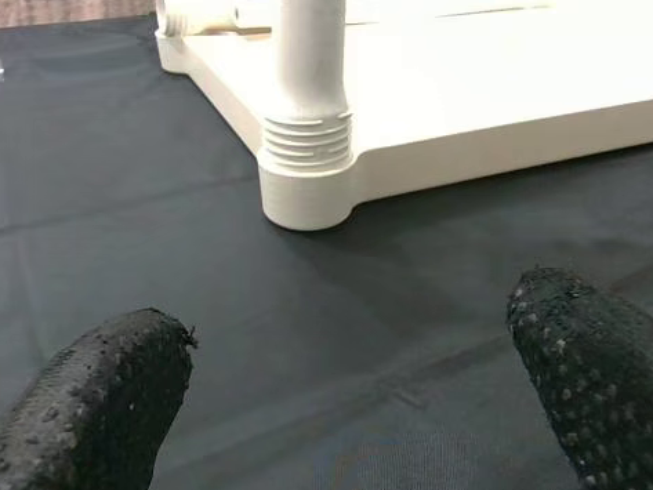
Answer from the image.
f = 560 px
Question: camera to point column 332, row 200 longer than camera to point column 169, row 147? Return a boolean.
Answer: False

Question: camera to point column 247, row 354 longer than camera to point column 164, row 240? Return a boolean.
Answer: False

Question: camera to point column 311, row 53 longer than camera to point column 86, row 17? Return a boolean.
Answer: False

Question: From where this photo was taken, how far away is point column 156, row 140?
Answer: 416 mm

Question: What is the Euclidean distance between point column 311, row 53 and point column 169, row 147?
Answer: 176 mm

